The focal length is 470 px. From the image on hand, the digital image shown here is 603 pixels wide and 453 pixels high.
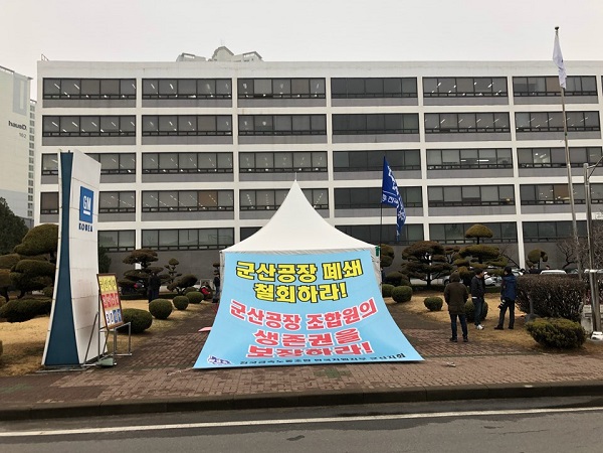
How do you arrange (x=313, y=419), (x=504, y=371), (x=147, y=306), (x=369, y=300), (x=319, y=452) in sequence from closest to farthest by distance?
(x=319, y=452) < (x=313, y=419) < (x=504, y=371) < (x=369, y=300) < (x=147, y=306)

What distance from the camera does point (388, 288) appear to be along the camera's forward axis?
74.6 ft

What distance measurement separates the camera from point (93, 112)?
1460 inches

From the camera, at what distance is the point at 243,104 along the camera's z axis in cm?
3806

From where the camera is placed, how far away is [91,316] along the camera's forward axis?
9.37 m

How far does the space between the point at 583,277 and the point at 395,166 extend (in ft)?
81.8

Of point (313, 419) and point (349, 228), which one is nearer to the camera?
point (313, 419)

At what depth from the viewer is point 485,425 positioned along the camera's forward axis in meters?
5.68

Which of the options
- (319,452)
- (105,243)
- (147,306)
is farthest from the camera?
(105,243)

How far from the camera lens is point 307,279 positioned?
11328 mm

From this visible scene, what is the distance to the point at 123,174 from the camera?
36.8m

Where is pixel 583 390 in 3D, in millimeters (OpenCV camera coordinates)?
(4251, 2463, 7020)

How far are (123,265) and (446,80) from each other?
30379 mm

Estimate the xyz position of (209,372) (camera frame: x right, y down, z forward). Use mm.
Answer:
(-1639, 2607, 8297)

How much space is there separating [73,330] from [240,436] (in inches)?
191

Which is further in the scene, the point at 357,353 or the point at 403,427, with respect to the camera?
the point at 357,353

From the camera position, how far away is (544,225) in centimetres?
3816

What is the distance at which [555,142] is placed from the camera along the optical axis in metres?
38.8

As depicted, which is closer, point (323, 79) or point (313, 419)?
point (313, 419)

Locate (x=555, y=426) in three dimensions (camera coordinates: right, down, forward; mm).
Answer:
(3056, 2402, 5605)

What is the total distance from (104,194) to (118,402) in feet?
109

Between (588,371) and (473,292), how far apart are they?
16.4 ft

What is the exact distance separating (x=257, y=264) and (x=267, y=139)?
27308 mm
